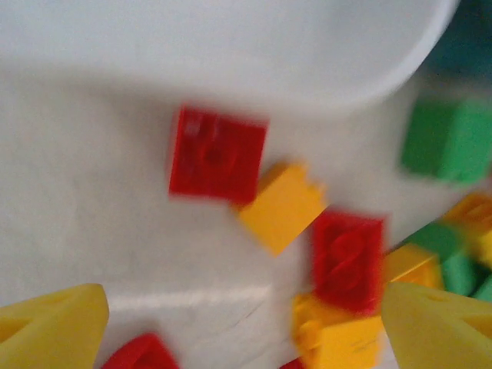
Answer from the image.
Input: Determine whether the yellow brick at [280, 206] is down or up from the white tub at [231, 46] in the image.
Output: down
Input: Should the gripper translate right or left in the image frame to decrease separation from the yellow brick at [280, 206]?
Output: right
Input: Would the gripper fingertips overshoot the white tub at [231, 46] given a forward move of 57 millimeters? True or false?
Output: false
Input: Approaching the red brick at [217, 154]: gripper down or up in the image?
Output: up
